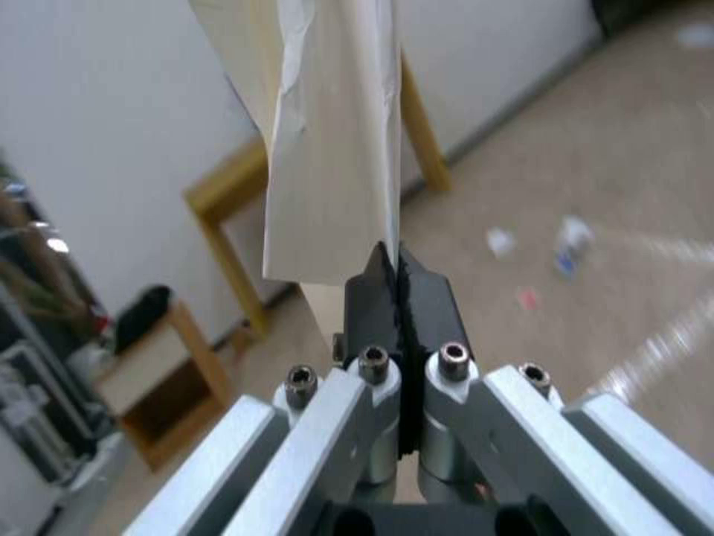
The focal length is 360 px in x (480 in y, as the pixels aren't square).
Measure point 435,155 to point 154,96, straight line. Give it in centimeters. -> 171.3 centimeters
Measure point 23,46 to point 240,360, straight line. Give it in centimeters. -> 179.1 centimeters
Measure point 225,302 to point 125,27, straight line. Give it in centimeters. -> 134.8 centimeters
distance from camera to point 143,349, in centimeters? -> 168.6 centimeters
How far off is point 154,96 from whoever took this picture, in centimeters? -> 216.8 centimeters
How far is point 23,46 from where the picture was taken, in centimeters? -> 202.7 centimeters
